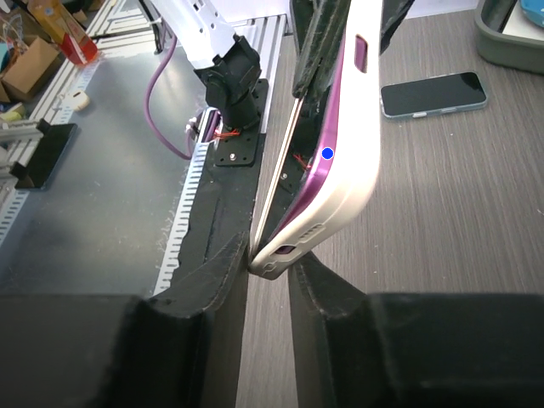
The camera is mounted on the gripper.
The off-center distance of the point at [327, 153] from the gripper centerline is 0.016 meters right.
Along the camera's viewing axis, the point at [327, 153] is 0.081 meters out.
